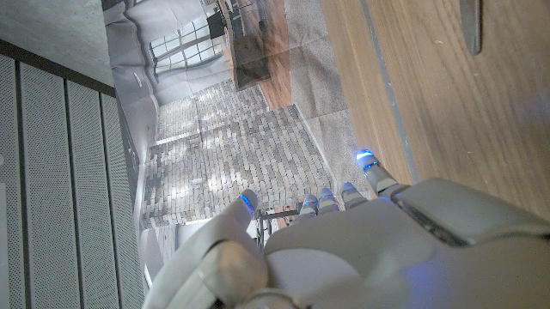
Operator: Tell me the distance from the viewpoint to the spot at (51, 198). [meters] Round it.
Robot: Approximately 1.05 meters.
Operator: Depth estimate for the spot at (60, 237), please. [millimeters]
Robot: The depth is 1049 millimeters.
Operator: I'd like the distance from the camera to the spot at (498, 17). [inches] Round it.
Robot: It's 4 inches away.
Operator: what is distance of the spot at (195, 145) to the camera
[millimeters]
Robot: Approximately 672 millimeters.
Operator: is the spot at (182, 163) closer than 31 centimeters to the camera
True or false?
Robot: false
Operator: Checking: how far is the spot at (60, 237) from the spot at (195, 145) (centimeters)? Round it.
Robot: Around 107 centimeters, point to point.
